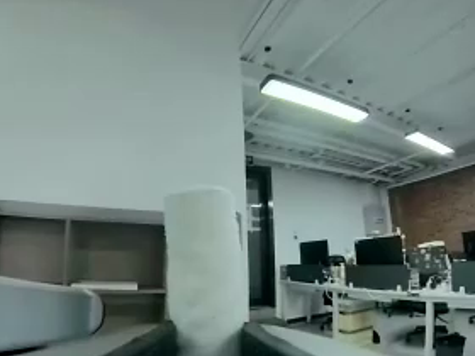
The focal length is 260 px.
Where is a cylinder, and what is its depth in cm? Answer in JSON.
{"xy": [204, 265], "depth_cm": 10.2}
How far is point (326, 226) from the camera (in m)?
4.512
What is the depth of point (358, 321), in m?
2.672
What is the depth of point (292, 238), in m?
4.286
